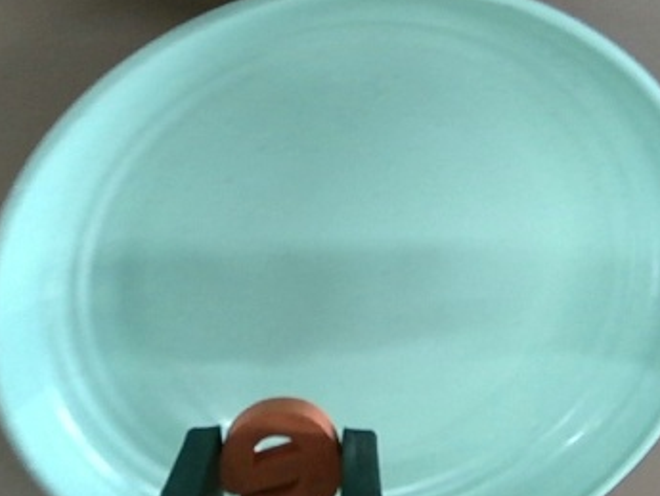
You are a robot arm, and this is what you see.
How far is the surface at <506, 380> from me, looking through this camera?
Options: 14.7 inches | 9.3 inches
9.3 inches
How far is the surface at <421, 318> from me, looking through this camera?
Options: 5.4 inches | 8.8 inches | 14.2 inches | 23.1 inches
8.8 inches
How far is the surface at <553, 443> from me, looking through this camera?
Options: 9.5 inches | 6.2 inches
9.5 inches
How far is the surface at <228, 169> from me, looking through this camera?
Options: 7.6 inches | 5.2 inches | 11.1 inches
7.6 inches
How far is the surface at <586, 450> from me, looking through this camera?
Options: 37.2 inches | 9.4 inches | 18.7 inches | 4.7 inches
9.4 inches
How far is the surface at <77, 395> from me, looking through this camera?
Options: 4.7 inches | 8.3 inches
8.3 inches
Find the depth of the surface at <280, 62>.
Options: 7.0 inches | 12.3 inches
7.0 inches
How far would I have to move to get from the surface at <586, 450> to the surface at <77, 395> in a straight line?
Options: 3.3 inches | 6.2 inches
6.2 inches
